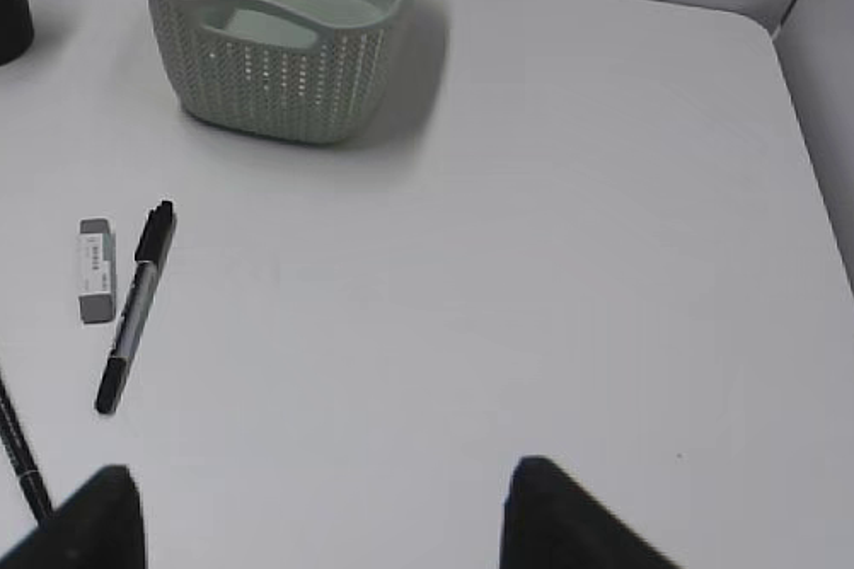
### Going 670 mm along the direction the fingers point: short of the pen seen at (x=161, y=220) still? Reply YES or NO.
NO

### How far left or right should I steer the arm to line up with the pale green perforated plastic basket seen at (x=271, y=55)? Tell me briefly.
Approximately 24 mm left.

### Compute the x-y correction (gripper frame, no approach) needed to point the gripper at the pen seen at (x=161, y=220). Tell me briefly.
It's 85 mm left and 51 mm down.

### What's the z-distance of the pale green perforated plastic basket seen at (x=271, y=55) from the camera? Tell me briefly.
458 mm from the camera.

